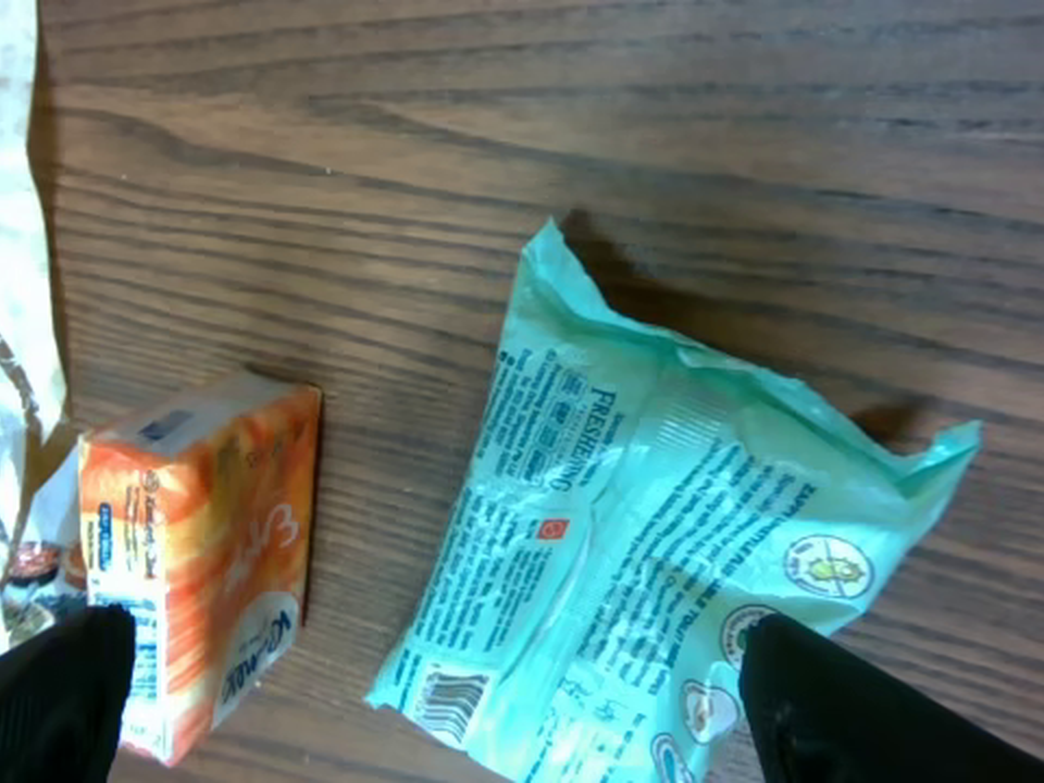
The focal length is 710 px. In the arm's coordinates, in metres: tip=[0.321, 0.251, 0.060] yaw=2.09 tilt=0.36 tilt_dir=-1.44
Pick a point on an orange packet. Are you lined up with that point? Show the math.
Orange packet: at (199, 466)
Spot straight below the gripper: (510, 522)
Error right in the picture ~ -0.056 m
Error up in the picture ~ 0.008 m
Picture right, in the arm's axes = (cos(yaw), sin(yaw)) = (cos(2.09), sin(2.09)) = (-0.496, 0.868)
Picture up, in the arm's axes = (-sin(yaw), cos(yaw)) = (-0.868, -0.496)
Move = error right * picture right + error up * picture up = -0.056 * (-0.496, 0.868) + 0.008 * (-0.868, -0.496) = (0.021, -0.053) m
New position = tip + move = (0.321, 0.251) + (0.021, -0.053) = (0.342, 0.198) m
Length of the move = sqrt(0.021**2 + (-0.053)**2) = 0.057 m
Lined up (within 0.02 m)? 0.057 >= 0.02, so no
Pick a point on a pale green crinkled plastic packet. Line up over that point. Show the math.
Pale green crinkled plastic packet: at (681, 503)
Spot straight below the gripper: (510, 522)
Error right in the picture ~ 0.028 m
Error up in the picture ~ 0.007 m
Picture right, in the arm's axes = (cos(yaw), sin(yaw)) = (cos(2.09), sin(2.09)) = (-0.496, 0.868)
Picture up, in the arm's axes = (-sin(yaw), cos(yaw)) = (-0.868, -0.496)
Move = error right * picture right + error up * picture up = 0.028 * (-0.496, 0.868) + 0.007 * (-0.868, -0.496) = (-0.020, 0.021) m
New position = tip + move = (0.321, 0.251) + (-0.020, 0.021) = (0.301, 0.272) m
Length of the move = sqrt((-0.020)**2 + 0.021**2) = 0.029 m
Lined up already (within 0.02 m)? 0.029 >= 0.02, so no
